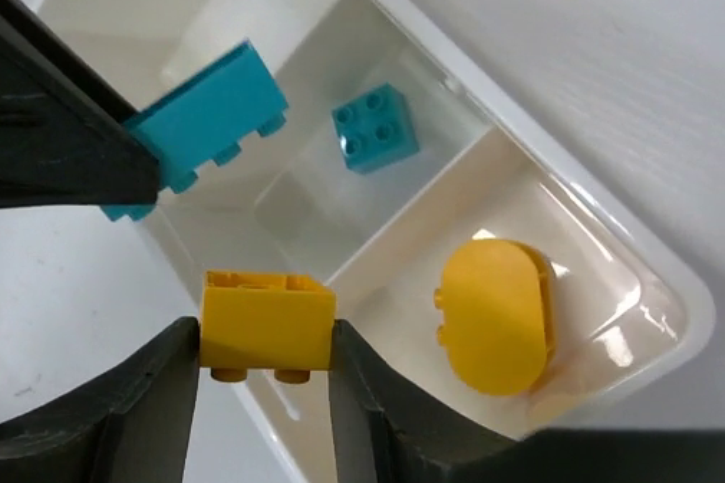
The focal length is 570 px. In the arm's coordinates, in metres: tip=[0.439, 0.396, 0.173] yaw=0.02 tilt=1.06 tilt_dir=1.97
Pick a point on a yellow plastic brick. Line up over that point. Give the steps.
Yellow plastic brick: at (263, 319)
Spot straight below the gripper: (261, 331)
Gap right in the picture ≈ 0.009 m
Gap up in the picture ≈ 0.003 m
Picture right, in the arm's axes = (cos(yaw), sin(yaw)) = (cos(0.02), sin(0.02)) = (1.000, 0.020)
Picture up, in the arm's axes = (-sin(yaw), cos(yaw)) = (-0.020, 1.000)
Move = gap right · picture right + gap up · picture up = 0.009 · (1.000, 0.020) + 0.003 · (-0.020, 1.000) = (0.009, 0.003) m
Target = tip + move = (0.439, 0.396) + (0.009, 0.003) = (0.448, 0.399) m
Length of the move = √(0.009² + 0.003²) = 0.009 m
Lined up before the move (within 0.02 m)? 0.009 < 0.02, so yes
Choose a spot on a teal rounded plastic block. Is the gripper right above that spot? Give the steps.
Teal rounded plastic block: at (375, 130)
Spot straight below the gripper: (261, 331)
Gap right in the picture ≈ -0.020 m, ignoring height (the point only appears right of the landing spot because of the viewpoint)
Gap up in the picture ≈ 0.087 m
Picture right, in the arm's axes = (cos(yaw), sin(yaw)) = (cos(0.02), sin(0.02)) = (1.000, 0.020)
Picture up, in the arm's axes = (-sin(yaw), cos(yaw)) = (-0.020, 1.000)
Move = gap right · picture right + gap up · picture up = -0.020 · (1.000, 0.020) + 0.087 · (-0.020, 1.000) = (-0.022, 0.087) m
Target = tip + move = (0.439, 0.396) + (-0.022, 0.087) = (0.417, 0.483) m
Length of the move = √((-0.022)² + 0.087²) = 0.090 m
Lined up (within 0.02 m)? 0.090 ≥ 0.02, so no
